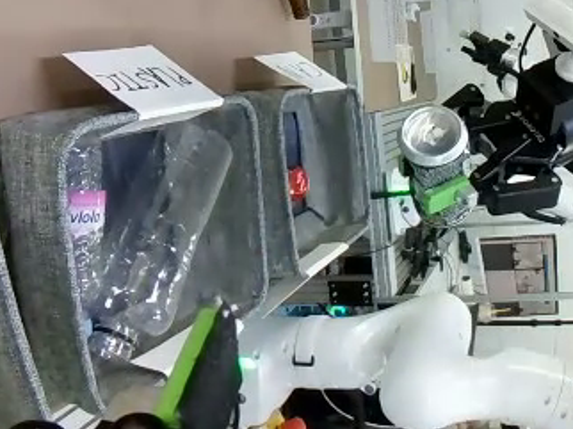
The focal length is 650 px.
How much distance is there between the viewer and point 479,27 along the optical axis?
320.2cm

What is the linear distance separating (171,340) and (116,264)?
8.8cm

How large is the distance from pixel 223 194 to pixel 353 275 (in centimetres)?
145.9

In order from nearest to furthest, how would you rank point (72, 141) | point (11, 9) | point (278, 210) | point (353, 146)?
point (72, 141) < point (11, 9) < point (278, 210) < point (353, 146)

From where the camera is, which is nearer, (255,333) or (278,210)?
(278,210)

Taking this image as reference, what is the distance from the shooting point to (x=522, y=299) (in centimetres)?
265.1

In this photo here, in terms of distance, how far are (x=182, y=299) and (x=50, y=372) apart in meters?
0.225

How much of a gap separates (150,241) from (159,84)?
17.2 cm

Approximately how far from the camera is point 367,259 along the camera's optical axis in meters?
2.054

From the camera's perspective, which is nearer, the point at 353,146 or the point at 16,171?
the point at 16,171

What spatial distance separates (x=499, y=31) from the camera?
3.160 meters

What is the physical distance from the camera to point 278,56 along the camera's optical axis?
856mm

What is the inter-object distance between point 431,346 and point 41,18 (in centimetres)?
62.9

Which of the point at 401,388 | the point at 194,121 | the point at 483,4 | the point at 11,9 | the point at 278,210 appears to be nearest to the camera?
the point at 11,9

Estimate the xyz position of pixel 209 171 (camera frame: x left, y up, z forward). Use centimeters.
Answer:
(8.1, 4.4, 67.1)

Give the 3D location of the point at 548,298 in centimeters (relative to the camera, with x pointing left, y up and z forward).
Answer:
(-111.4, -37.2, 259.1)

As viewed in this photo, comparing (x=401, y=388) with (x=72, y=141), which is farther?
(x=401, y=388)

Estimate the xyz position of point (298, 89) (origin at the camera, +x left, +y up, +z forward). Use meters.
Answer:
(-0.013, 0.150, 0.768)

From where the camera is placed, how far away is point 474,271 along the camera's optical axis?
8.872 ft

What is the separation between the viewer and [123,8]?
0.614 metres

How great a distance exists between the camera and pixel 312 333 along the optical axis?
0.958 m

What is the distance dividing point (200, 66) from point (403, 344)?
45.8 cm

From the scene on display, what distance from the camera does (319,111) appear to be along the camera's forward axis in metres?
0.980
